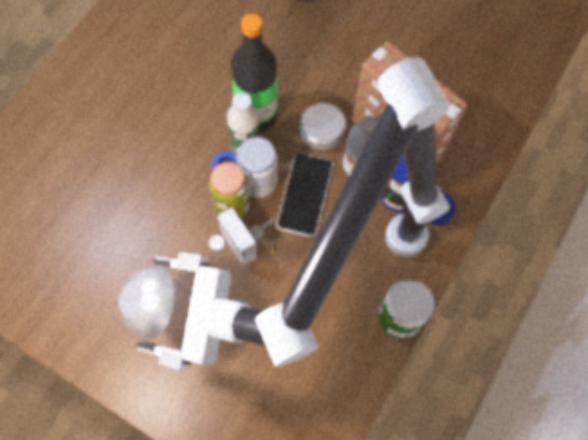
What's the z-distance of the can located at (406, 309) from the camera?
[a] 5.32 m [b] 2.50 m [c] 1.17 m [d] 11.33 m
=> [c] 1.17 m
At what distance from the camera does the surface at (255, 159) appear?
[a] 1.25 m [b] 0.62 m [c] 2.49 m
=> [a] 1.25 m
How far do you reckon the bottle located at (242, 121) is from the can located at (406, 309)?
[a] 0.41 m [b] 0.19 m
=> [a] 0.41 m
checking depth order, the surface at (244, 260) or the surface at (446, 330) nearer the camera?
[a] the surface at (244, 260) [b] the surface at (446, 330)
=> [a] the surface at (244, 260)
